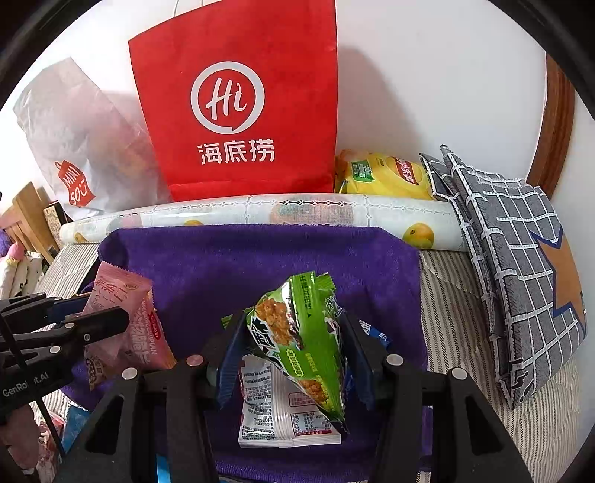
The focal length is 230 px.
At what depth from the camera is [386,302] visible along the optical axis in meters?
0.171

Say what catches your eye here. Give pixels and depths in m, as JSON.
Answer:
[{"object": "white packet", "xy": [283, 408], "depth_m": 0.118}, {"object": "yellow chip bag", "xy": [383, 174], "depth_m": 0.268}, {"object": "green snack packet", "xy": [301, 334], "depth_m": 0.078}]

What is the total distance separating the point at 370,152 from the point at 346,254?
0.639 feet

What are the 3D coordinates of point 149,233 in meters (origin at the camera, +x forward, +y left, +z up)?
(0.231, 0.170, 0.030)

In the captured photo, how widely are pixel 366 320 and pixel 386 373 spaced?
115 millimetres

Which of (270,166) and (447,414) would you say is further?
(270,166)

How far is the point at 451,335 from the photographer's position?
169mm

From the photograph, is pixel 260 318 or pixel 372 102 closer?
pixel 260 318

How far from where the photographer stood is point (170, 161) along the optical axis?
24.4 centimetres

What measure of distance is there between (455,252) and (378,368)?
24.7 centimetres

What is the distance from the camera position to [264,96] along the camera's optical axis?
18.0 centimetres

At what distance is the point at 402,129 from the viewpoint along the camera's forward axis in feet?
0.953

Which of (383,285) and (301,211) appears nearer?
(383,285)

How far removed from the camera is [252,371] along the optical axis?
139mm

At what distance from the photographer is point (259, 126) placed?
204 mm

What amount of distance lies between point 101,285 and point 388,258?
237 millimetres

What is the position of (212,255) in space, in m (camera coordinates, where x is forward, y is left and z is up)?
(0.233, 0.086, 0.003)

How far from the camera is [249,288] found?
20.8cm
